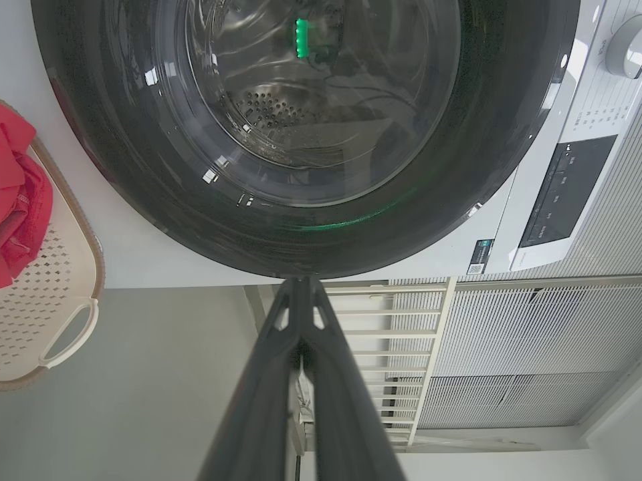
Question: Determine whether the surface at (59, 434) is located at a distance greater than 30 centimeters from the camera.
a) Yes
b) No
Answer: a

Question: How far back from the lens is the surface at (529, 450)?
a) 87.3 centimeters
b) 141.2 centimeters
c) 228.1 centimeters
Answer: c

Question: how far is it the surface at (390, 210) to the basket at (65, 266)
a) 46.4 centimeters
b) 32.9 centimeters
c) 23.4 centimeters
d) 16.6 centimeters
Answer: a

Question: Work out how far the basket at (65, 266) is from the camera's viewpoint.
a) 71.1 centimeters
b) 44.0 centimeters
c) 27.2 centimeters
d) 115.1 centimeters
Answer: b

